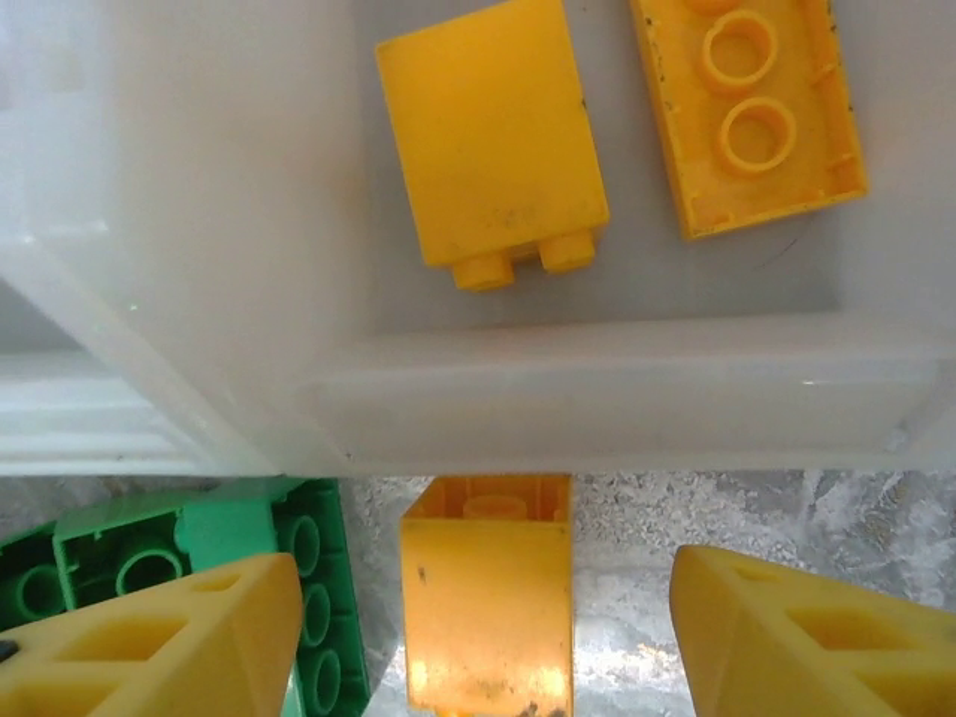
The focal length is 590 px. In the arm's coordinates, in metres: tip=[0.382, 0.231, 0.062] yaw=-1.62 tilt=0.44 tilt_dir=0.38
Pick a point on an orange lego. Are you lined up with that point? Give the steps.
Orange lego: at (486, 541)
Where the gripper would land: (498, 553)
Offset right in the image ≈ -0.002 m
Offset up in the image ≈ 0.002 m
Image right, in the arm's axes = (cos(yaw), sin(yaw)) = (cos(-1.62), sin(-1.62)) = (-0.049, -0.999)
Image up, in the arm's axes = (-sin(yaw), cos(yaw)) = (0.999, -0.049)
Move = offset right × image right + offset up × image up = -0.002 × (-0.049, -0.999) + 0.002 × (0.999, -0.049) = (0.002, 0.002) m
Goal = tip + move = (0.382, 0.231) + (0.002, 0.002) = (0.384, 0.233) m
Distance to move = √(0.002² + 0.002²) = 0.003 m
Lined up (within 0.02 m)? 0.003 < 0.02, so yes
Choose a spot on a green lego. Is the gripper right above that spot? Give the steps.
Green lego: at (32, 593)
Where the gripper would land: (498, 553)
Offset right in the image ≈ -0.116 m
Offset up in the image ≈ -0.021 m
Image right, in the arm's axes = (cos(yaw), sin(yaw)) = (cos(-1.62), sin(-1.62)) = (-0.049, -0.999)
Image up, in the arm's axes = (-sin(yaw), cos(yaw)) = (0.999, -0.049)
Move = offset right × image right + offset up × image up = -0.116 × (-0.049, -0.999) + (-0.021) × (0.999, -0.049) = (-0.015, 0.117) m
Goal = tip + move = (0.382, 0.231) + (-0.015, 0.117) = (0.367, 0.348) m
Distance to move = √((-0.015)² + 0.117²) = 0.118 m
Lined up (within 0.02 m)? 0.118 ≥ 0.02, so no
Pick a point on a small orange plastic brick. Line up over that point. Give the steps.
Small orange plastic brick: at (744, 73)
Where the gripper would land: (498, 553)
Offset right in the image ≈ 0.045 m
Offset up in the image ≈ 0.086 m
Image right, in the arm's axes = (cos(yaw), sin(yaw)) = (cos(-1.62), sin(-1.62)) = (-0.049, -0.999)
Image up, in the arm's axes = (-sin(yaw), cos(yaw)) = (0.999, -0.049)
Move = offset right × image right + offset up × image up = 0.045 × (-0.049, -0.999) + 0.086 × (0.999, -0.049) = (0.084, -0.049) m
Goal = tip + move = (0.382, 0.231) + (0.084, -0.049) = (0.466, 0.182) m
Distance to move = √(0.084² + (-0.049)²) = 0.097 m
Lined up before moving (within 0.02 m)? 0.097 ≥ 0.02, so no
